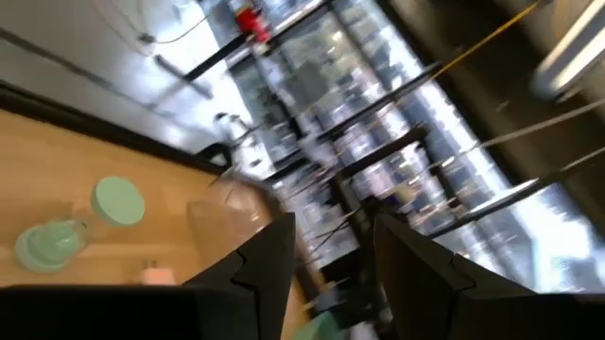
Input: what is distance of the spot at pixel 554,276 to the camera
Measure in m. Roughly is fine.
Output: ~2.8 m
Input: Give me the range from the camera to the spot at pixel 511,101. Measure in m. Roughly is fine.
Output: ~2.9 m
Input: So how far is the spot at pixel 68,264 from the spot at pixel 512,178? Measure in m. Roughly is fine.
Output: ~3.5 m
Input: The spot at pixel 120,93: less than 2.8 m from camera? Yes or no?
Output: yes
